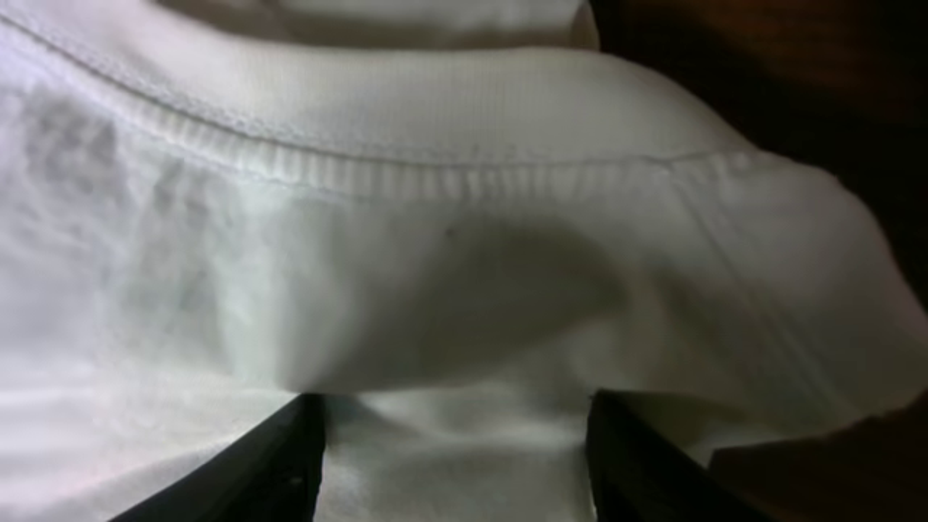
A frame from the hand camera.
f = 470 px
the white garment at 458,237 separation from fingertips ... 39 mm
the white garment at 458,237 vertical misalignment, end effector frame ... up by 38 mm
